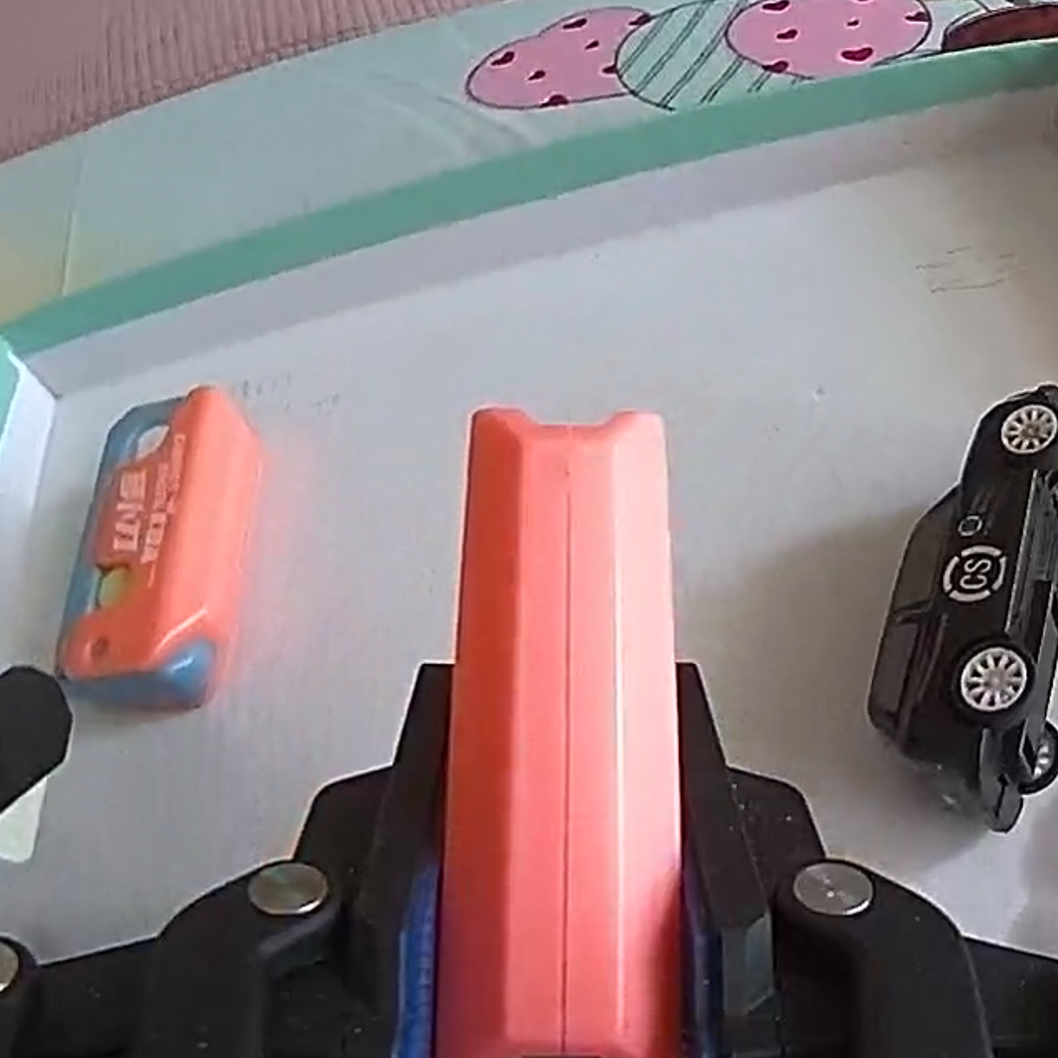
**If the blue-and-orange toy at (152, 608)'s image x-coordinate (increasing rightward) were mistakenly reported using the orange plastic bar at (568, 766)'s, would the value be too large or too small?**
too large

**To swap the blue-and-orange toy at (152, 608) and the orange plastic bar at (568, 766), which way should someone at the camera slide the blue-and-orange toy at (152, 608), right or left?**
right

